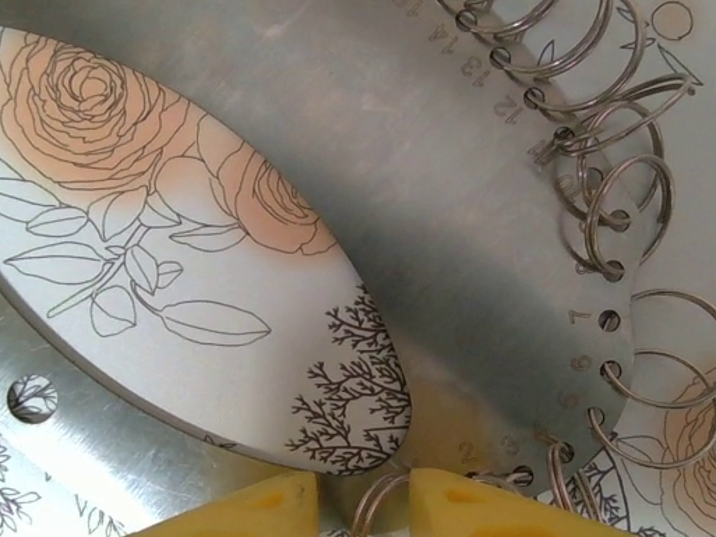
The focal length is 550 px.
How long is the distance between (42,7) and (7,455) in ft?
0.276

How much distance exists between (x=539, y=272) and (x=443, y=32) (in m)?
0.050

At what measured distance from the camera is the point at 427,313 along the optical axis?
4.15 inches

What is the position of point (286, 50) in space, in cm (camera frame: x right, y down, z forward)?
(-1.4, -4.1, 10.5)

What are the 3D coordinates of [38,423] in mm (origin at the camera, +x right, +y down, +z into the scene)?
(-60, 29, 100)

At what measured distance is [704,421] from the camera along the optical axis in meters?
0.109

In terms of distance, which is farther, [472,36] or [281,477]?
[472,36]

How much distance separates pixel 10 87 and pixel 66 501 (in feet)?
0.257

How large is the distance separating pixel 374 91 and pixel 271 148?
0.023 meters

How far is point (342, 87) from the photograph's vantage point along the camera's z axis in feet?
0.346

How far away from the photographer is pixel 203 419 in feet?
0.335

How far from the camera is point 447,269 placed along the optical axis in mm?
106

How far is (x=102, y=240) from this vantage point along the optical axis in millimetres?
102

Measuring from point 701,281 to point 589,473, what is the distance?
4.5 centimetres

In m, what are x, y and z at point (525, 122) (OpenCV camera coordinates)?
(0.033, -0.029, 0.108)

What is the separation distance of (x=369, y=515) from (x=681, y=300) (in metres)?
0.075

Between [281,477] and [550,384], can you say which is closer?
[281,477]

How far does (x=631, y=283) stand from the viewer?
10.8 centimetres

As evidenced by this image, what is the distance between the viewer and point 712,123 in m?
0.110

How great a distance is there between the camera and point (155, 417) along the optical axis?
0.333ft
